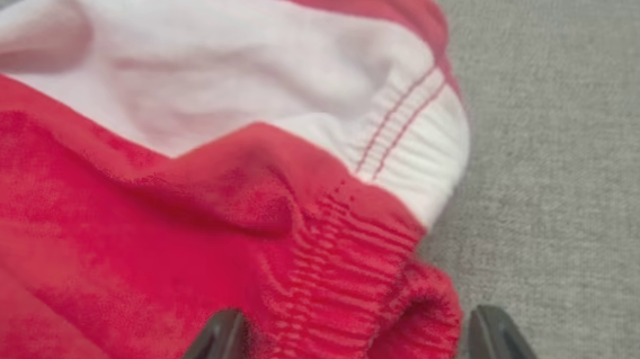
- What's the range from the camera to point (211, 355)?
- 8.7 cm.
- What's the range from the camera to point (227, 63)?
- 11.9 cm.
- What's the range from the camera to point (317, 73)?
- 11.1 cm.
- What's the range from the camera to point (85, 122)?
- 13.2 cm.
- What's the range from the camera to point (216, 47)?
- 11.8 cm.
